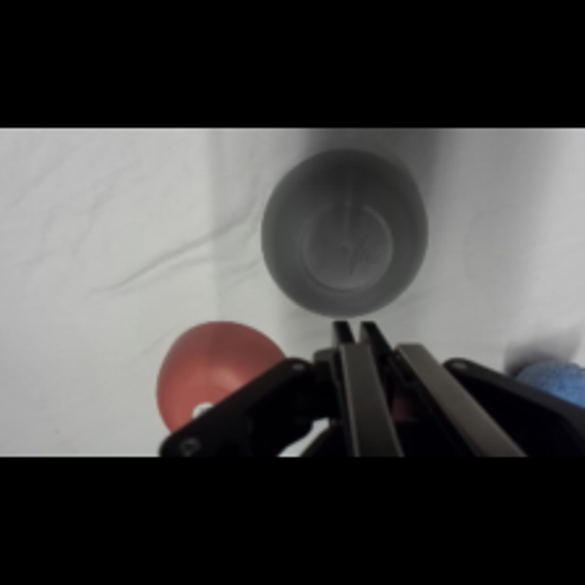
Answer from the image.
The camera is three hundred fifty-two millimetres above the table.
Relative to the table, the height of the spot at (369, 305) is fifty millimetres.
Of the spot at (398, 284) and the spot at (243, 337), the spot at (243, 337) is lower.
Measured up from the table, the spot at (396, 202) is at fifty-two millimetres.
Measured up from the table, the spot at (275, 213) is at forty-five millimetres.
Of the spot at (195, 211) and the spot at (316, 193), the spot at (316, 193) is higher.
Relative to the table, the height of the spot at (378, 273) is sixty-one millimetres.
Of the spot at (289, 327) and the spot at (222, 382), the spot at (222, 382) is higher.
